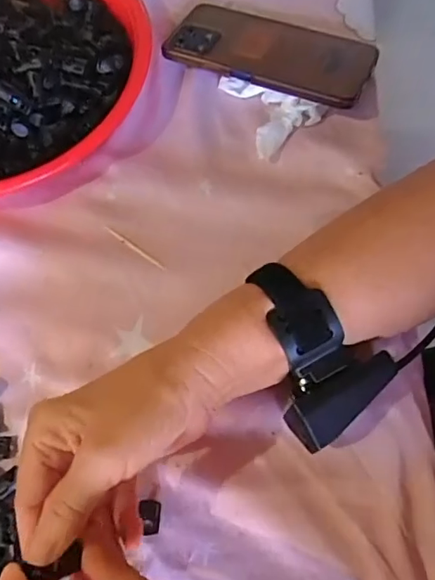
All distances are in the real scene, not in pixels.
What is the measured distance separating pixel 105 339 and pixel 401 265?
0.647 feet

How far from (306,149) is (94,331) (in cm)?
20.5

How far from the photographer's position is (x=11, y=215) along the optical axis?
1.285 feet

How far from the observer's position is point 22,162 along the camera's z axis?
1.263ft

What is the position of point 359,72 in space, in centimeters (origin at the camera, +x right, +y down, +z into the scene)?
(11.0, -16.8, 40.3)

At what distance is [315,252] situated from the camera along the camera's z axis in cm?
30.8

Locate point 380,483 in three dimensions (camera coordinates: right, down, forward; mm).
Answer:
(100, 119, 319)

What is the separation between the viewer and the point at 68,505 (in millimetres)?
240

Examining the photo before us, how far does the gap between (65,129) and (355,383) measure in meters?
0.278

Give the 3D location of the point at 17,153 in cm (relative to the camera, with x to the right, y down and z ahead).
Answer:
(-14.8, -10.1, 38.8)

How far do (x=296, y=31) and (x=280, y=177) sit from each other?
137 millimetres

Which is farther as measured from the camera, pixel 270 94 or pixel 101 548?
pixel 270 94

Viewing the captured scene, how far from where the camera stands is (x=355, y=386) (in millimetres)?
303

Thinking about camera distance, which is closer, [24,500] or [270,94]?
[24,500]

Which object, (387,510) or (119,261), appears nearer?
(387,510)

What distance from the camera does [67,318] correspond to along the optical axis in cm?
36.3

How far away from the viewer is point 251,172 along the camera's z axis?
39.3 cm

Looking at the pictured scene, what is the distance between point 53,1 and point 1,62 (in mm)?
100

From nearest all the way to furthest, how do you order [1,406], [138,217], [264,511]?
[264,511]
[1,406]
[138,217]

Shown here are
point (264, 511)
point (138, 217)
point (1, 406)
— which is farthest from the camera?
point (138, 217)

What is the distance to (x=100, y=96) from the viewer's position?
15.95 inches

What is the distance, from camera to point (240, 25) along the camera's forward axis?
434 millimetres

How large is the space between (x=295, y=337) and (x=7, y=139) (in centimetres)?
26.5
